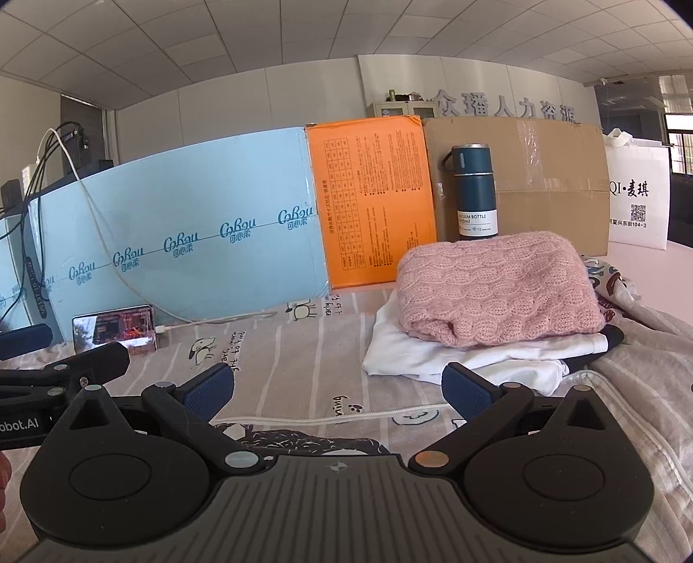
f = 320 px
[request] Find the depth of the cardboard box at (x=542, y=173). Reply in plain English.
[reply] From the viewpoint of this photo, the cardboard box at (x=542, y=173) is 47.6cm away.
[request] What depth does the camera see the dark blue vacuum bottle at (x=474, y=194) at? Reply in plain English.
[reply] In this image, the depth of the dark blue vacuum bottle at (x=474, y=194) is roughly 43.7cm.
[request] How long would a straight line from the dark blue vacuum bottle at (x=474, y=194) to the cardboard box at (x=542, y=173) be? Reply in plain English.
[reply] The segment joining the dark blue vacuum bottle at (x=474, y=194) and the cardboard box at (x=542, y=173) has a length of 18.7cm.
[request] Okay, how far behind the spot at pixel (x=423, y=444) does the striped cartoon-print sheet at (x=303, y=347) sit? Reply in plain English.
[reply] In this image, the striped cartoon-print sheet at (x=303, y=347) is behind the spot at pixel (x=423, y=444) by roughly 14.4cm.
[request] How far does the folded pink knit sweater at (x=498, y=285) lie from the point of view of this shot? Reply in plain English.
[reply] In this image, the depth of the folded pink knit sweater at (x=498, y=285) is roughly 27.8cm.
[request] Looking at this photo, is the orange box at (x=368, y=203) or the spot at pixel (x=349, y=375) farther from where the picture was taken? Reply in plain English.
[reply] As for the orange box at (x=368, y=203) and the spot at pixel (x=349, y=375), the farther away is the orange box at (x=368, y=203).
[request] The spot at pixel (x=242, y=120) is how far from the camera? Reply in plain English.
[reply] In this image, the depth of the spot at pixel (x=242, y=120) is roughly 342.9cm.
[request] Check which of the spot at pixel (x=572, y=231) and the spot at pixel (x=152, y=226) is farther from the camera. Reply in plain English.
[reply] Between the spot at pixel (x=572, y=231) and the spot at pixel (x=152, y=226), the more distant from the lens is the spot at pixel (x=572, y=231).
